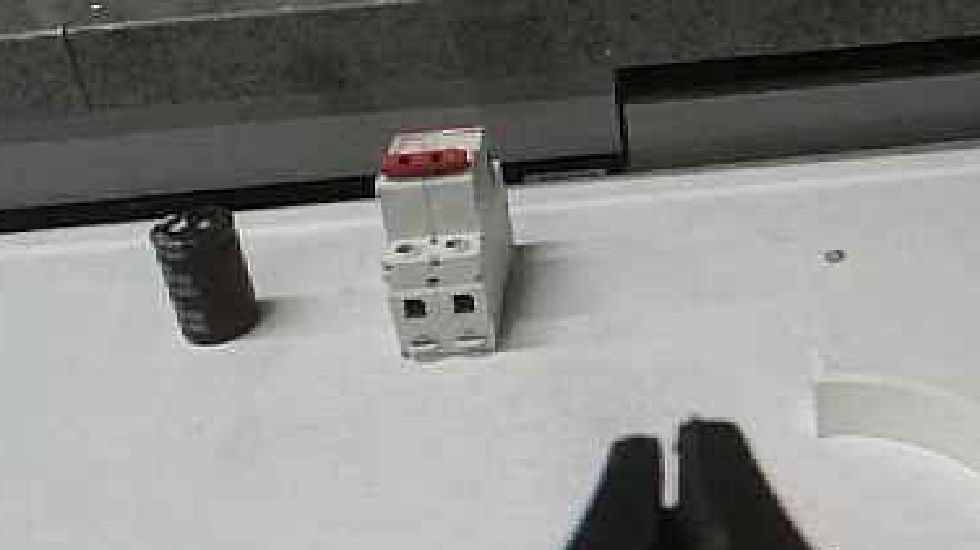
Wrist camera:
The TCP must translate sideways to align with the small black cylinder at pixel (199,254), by 0.18 metres left.
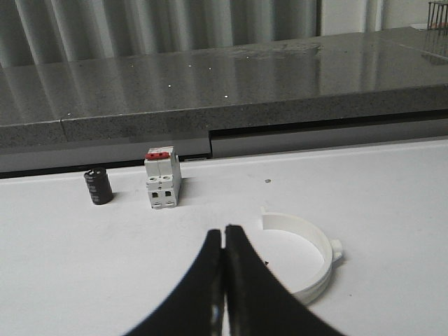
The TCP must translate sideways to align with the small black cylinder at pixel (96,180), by 0.18 metres left.
